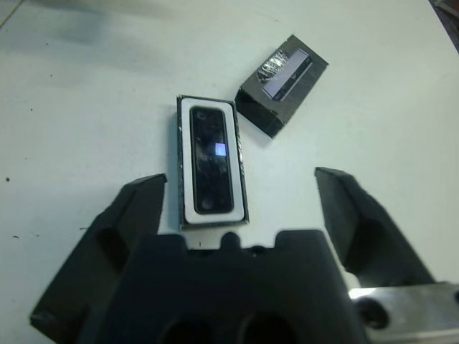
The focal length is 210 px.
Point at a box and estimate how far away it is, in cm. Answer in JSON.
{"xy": [209, 216], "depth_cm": 14.4}
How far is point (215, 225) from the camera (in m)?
0.150
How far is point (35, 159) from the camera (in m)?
0.140
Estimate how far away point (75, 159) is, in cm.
14.8
